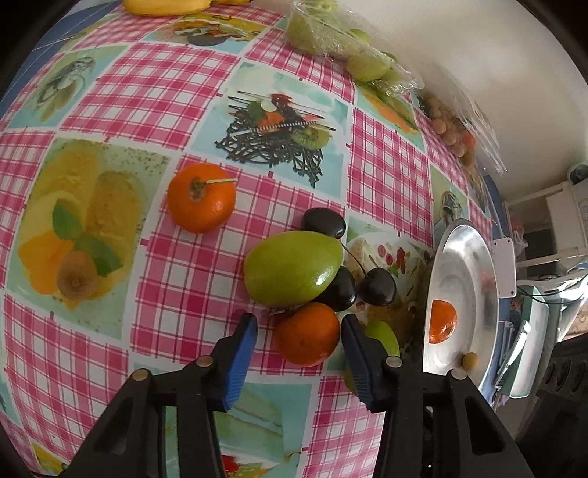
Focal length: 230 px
- the green mango at (289, 269) aperture needed (inches): 1.4
- straight-line distance the steel bowl at (460, 276) to the green mango at (289, 269) (inches): 9.8
- distant one of the green mango at (289, 269), the steel bowl: steel bowl
